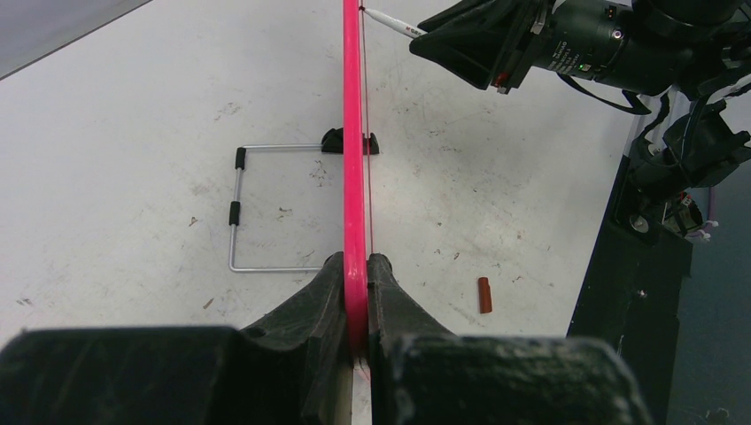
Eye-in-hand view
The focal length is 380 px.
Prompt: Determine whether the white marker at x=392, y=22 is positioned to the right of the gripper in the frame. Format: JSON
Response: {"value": true}

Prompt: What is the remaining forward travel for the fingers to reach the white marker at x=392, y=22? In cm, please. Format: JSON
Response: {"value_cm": 26.9}

